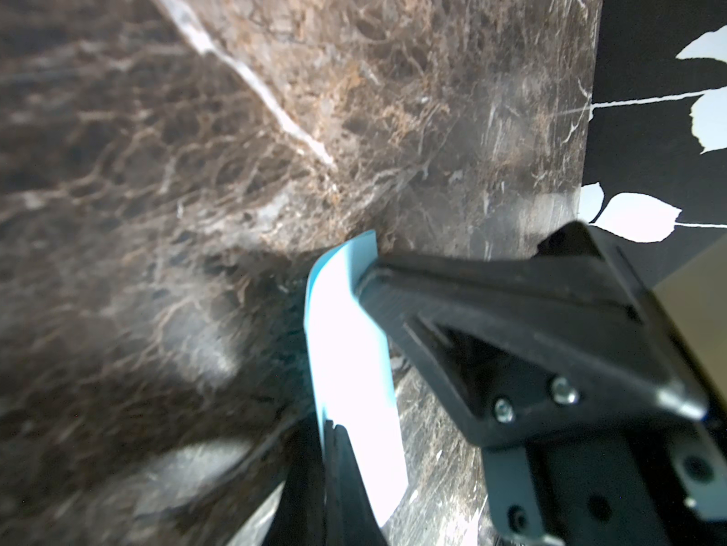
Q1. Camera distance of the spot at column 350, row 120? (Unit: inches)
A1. It's 3.6 in away.

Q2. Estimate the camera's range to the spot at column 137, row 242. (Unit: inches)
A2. Estimated at 2.0 in.

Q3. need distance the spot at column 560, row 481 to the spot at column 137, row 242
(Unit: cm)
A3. Looks like 12.2 cm.

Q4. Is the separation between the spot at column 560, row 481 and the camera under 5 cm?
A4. No.

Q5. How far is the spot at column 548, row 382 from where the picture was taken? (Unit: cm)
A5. Looks like 8.8 cm.

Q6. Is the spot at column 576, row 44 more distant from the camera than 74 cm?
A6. No.

